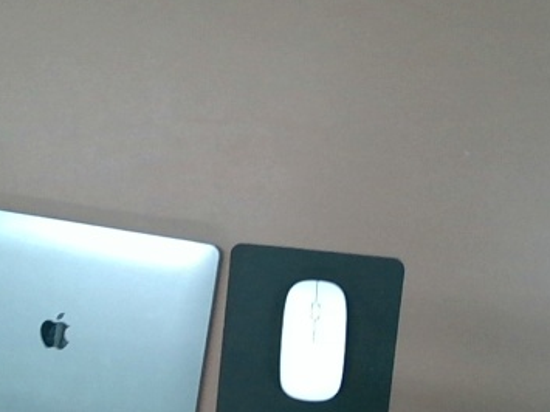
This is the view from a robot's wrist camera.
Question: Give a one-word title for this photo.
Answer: Workspace

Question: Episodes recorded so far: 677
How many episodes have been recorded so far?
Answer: 677 episodes have been recorded so far.

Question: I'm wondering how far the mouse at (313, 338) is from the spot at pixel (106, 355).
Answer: 20.4 centimeters.

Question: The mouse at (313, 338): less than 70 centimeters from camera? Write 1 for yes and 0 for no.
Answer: 1

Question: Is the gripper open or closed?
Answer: Can't tell, no gripper in view

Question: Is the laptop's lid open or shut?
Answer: Shut

